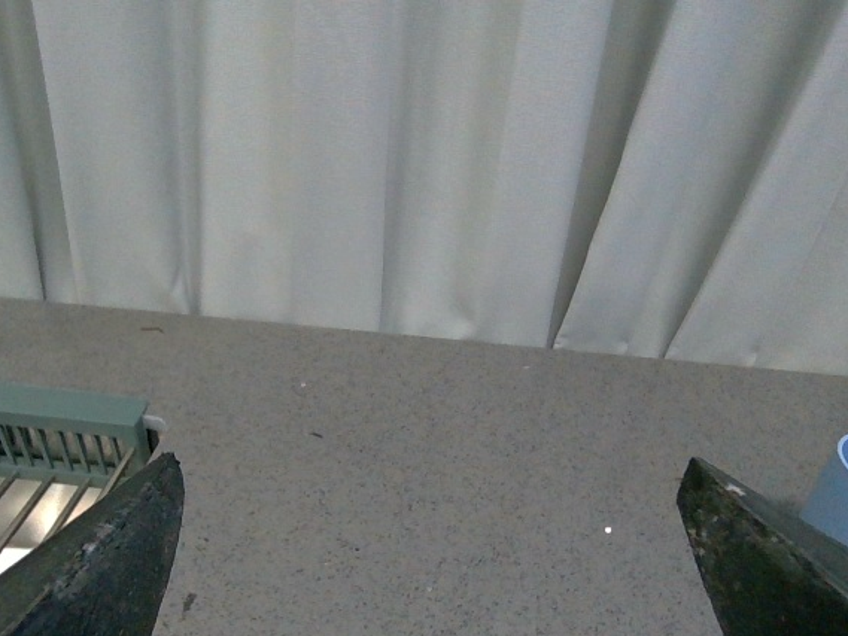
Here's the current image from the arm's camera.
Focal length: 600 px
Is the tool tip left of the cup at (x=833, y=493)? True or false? true
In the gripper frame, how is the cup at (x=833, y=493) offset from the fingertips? right 28.8 cm, down 19.5 cm, forward 20.9 cm
